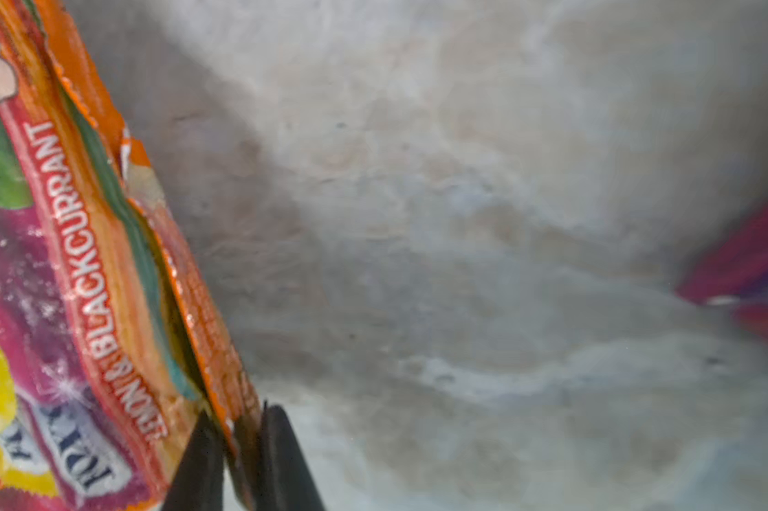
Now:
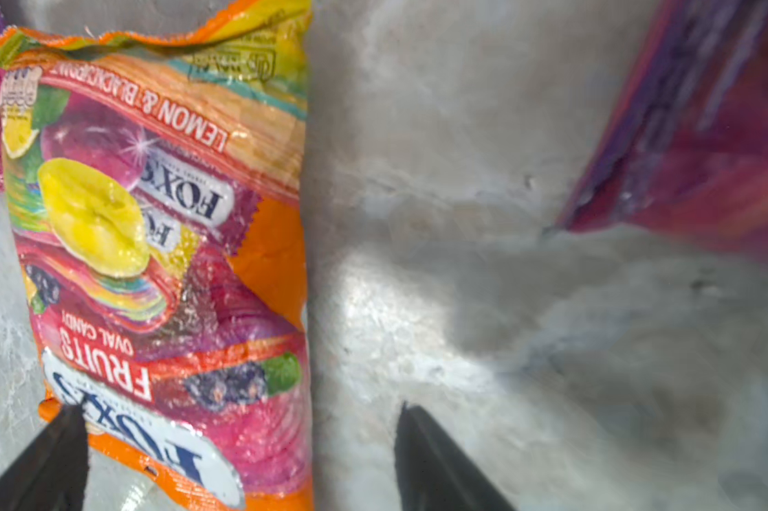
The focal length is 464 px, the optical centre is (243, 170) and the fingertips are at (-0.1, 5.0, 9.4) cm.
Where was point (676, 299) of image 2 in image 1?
[690, 367]
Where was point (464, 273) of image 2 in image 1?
[524, 296]
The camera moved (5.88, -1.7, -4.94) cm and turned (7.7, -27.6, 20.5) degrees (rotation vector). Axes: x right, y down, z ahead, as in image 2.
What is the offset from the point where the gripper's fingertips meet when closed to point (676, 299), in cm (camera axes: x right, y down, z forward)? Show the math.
Match in image 1: (690, 367)
Lens distortion: small
Corrected for the turn = (690, 367) rotated by (-7.7, 27.6, -20.5) degrees = (1966, 273)
Shift in x = 1966 − 676 = 1290 px
Pixels from centre = 1966 − 243 = 1723 px
Depth = (focal length × move right − pixels from centre × move ahead) ÷ shift = (464 × 5.88 − 1723 × (-4.94)) ÷ 1290 = (2728.32 − (-8511.62)) ÷ 1290 = 11239.94 ÷ 1290 = 8.7 cm
Right of the camera ≈ 8.2 cm
Down from the camera ≈ 2.3 cm
Offset = (right, down, depth) − fingertips = (8.2, 2.3, 8.7) − (-0.1, 5.0, 9.4) = (8.3, -2.7, -0.7) cm
Is that point where the fingertips would close? no
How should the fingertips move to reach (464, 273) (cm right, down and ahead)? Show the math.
Match in image 1: (524, 296)
Lens distortion: small
Corrected for the turn = (524, 296) rotated by (-7.7, 27.6, -20.5) degrees = (1116, 230)
Shift in x = 1116 − 464 = 652 px
Pixels from centre = 1116 − 243 = 873 px
Depth = (focal length × move right − pixels from centre × move ahead) ÷ shift = (464 × 5.88 − 873 × (-4.94)) ÷ 652 = (2728.32 − (-4312.62)) ÷ 652 = 7040.94 ÷ 652 = 10.8 cm
Right of the camera = (x − centre x) × depth ÷ focal length = (464 − 243) × 10.8 ÷ 464 = 5.1 cm
Down from the camera = (y − centre y) × depth ÷ focal length = (273 − 170) × 10.8 ÷ 464 = 2.4 cm
Offset = (right, down, depth) − fingertips = (5.1, 2.4, 10.8) − (-0.1, 5.0, 9.4) = (5.2, -2.6, 1.4) cm
Is that point where the fingertips would close? no
